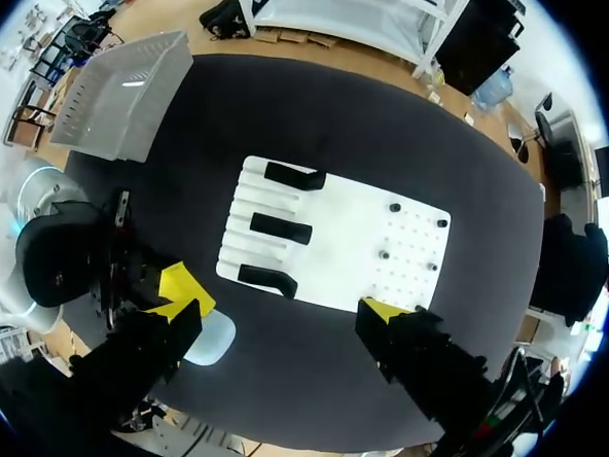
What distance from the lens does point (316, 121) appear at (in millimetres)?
269

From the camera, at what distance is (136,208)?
262mm

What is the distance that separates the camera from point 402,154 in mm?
271

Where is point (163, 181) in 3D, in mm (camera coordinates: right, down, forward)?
(-205, -69, 264)

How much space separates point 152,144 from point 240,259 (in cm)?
23.6

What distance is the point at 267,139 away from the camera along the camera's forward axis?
26.8 centimetres

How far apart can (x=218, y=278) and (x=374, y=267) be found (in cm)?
20.1

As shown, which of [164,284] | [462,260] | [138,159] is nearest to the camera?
[164,284]

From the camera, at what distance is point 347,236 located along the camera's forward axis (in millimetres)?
262

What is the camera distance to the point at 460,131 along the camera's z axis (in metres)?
0.274

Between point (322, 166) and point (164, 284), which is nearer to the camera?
point (164, 284)

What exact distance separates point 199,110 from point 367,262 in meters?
0.325

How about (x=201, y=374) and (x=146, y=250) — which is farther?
(x=201, y=374)

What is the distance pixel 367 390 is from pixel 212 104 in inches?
19.93

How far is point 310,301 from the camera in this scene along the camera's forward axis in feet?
0.855

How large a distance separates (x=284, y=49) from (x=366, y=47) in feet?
1.808

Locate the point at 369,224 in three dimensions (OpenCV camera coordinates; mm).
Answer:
(81, -4, 263)

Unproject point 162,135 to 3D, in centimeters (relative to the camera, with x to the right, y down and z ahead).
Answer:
(-22.1, -14.8, 26.6)

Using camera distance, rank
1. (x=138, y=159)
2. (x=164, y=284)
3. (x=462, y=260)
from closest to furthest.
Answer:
(x=164, y=284), (x=138, y=159), (x=462, y=260)

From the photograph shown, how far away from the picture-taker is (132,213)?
26.2 centimetres

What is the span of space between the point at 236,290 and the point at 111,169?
31.5 cm

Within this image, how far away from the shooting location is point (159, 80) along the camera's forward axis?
21.3 centimetres
